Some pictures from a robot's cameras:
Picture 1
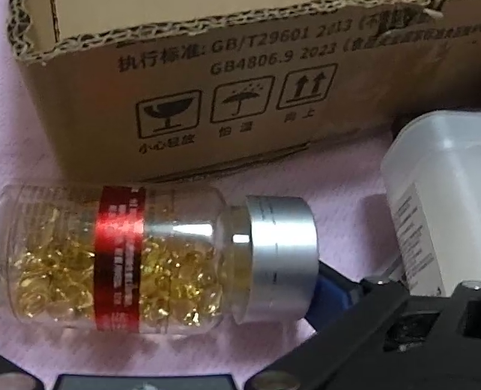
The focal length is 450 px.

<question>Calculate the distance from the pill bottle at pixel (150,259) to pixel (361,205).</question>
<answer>10.0cm or so.</answer>
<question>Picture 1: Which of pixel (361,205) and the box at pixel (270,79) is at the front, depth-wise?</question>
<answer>That would be the box at pixel (270,79).</answer>
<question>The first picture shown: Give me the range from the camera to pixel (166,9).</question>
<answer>The depth is 19.3cm.</answer>
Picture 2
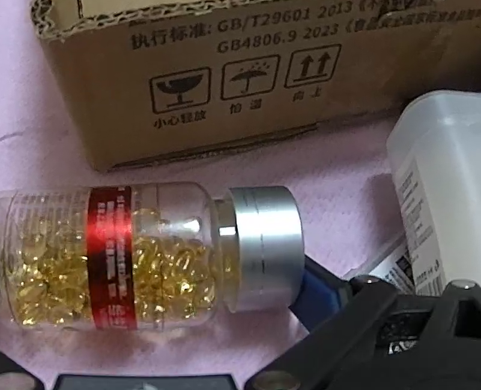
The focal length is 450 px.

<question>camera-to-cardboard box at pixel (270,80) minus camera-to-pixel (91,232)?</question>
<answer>Close to 4.2cm.</answer>
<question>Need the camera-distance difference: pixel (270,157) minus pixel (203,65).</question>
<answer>5.0cm, approximately.</answer>
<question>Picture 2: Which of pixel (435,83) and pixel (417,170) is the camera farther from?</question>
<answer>Looks like pixel (435,83).</answer>
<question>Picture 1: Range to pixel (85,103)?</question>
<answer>It's 11.3cm away.</answer>
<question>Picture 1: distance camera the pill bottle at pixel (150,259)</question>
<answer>About 11.0cm.</answer>
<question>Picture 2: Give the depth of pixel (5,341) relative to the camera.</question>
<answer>13.5cm or so.</answer>
